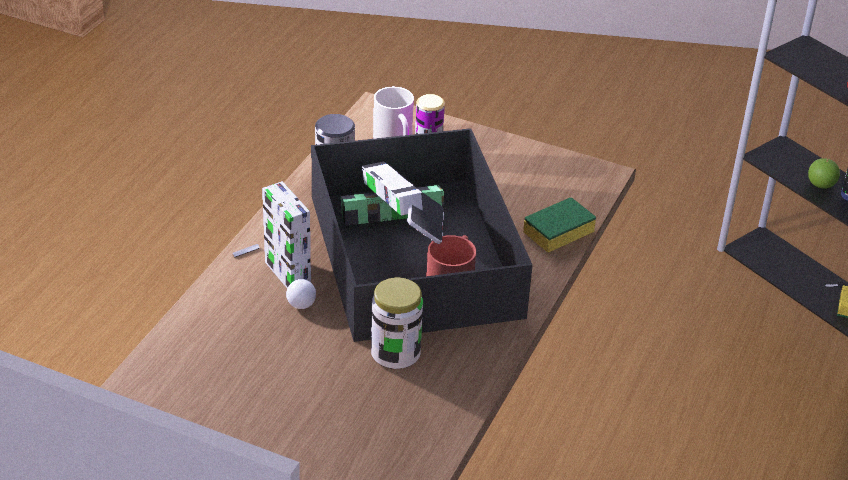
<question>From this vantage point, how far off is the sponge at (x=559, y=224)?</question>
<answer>8.9 feet</answer>
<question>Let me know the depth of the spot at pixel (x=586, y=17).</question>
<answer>16.5 feet</answer>
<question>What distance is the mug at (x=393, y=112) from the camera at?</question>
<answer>9.5 feet</answer>
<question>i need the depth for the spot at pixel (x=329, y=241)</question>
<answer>8.7 feet</answer>
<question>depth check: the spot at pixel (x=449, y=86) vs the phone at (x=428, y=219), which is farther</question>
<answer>The spot at pixel (x=449, y=86)</answer>
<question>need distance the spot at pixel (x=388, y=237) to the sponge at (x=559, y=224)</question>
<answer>1.0 feet</answer>
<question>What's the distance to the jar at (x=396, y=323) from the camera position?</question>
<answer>7.8 feet</answer>
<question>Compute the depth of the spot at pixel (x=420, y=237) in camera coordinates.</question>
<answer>8.9 feet</answer>
